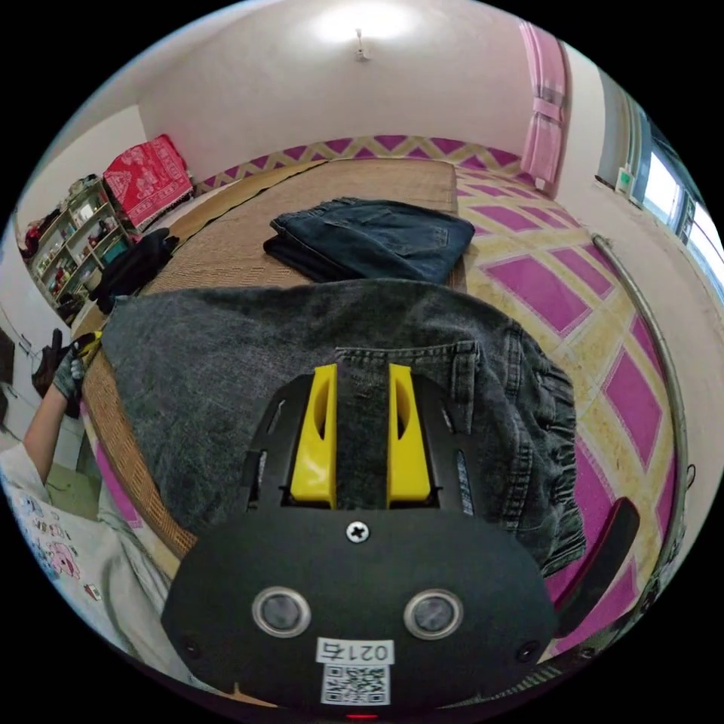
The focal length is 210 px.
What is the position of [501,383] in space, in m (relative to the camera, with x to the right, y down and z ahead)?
(0.115, 0.013, 0.155)

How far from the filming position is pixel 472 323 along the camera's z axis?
7.07 inches

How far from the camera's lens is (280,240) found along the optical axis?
1.094ft

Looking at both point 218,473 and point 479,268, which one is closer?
point 218,473

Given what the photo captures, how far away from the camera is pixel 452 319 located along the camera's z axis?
0.601 feet

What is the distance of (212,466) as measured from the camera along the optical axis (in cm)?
16.7

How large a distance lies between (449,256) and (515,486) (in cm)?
27.7

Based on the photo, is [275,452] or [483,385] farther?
[483,385]

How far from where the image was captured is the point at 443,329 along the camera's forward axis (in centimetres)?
18.1

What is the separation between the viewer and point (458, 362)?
16.5 centimetres

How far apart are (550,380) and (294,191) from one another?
3.169ft

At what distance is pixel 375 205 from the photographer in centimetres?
34.7

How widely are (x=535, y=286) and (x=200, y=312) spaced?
56.3 cm

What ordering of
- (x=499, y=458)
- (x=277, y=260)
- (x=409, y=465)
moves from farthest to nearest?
(x=277, y=260), (x=499, y=458), (x=409, y=465)

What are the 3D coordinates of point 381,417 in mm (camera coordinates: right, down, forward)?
(16, 40, 167)

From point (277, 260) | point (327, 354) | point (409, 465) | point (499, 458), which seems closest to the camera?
point (409, 465)

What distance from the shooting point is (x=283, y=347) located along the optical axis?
0.756ft

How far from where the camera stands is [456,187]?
1.810 feet

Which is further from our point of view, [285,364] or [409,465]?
[285,364]

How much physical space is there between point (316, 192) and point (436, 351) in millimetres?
756

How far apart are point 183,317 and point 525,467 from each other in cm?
49.7

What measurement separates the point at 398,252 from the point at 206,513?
1.208 ft

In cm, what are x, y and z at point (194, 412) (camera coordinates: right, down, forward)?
(-19.7, 5.2, 20.1)
